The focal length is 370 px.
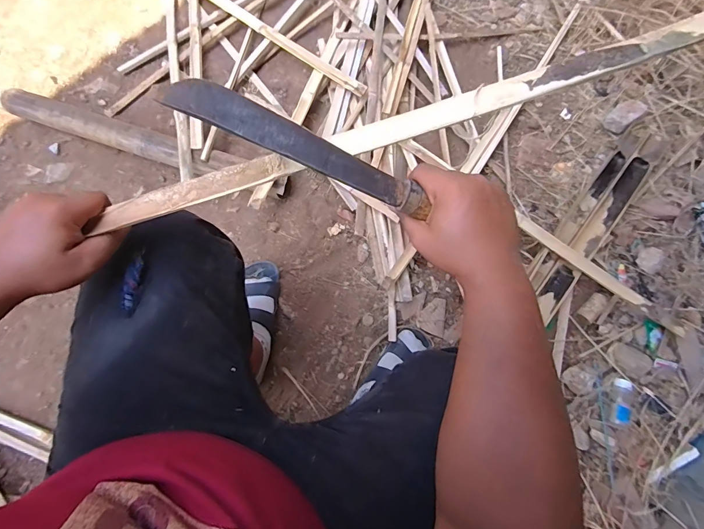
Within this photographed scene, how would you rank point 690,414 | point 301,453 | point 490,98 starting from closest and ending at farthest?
point 490,98, point 301,453, point 690,414

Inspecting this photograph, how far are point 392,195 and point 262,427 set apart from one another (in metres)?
0.309

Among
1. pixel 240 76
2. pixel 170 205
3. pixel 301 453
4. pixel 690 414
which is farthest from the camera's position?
pixel 240 76

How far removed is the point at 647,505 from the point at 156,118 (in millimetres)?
1465

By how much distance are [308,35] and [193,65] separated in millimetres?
343

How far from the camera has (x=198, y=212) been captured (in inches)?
35.77

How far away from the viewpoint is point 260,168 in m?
0.356

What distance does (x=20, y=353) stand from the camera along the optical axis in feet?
2.692

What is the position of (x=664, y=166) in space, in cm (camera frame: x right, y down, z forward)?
(79.4, -25.2, 91.0)

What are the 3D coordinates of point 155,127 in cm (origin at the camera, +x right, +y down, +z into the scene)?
(-54.9, -38.6, 102.8)

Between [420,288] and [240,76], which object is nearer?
[420,288]

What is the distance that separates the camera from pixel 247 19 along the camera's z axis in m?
1.050

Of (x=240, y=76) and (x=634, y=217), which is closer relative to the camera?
(x=634, y=217)

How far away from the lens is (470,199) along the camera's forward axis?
12.38 inches

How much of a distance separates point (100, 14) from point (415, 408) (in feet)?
4.756

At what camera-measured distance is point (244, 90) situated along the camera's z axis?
993mm

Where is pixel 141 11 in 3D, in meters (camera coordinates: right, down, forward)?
(-0.655, -0.792, 1.126)

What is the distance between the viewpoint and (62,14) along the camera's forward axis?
3.687 feet

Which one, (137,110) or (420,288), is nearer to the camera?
(420,288)

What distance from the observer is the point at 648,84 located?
102.3cm

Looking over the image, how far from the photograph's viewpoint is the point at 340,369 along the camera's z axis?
80.9 centimetres

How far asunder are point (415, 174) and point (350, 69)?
81.1 cm

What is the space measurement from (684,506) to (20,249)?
44.75 inches
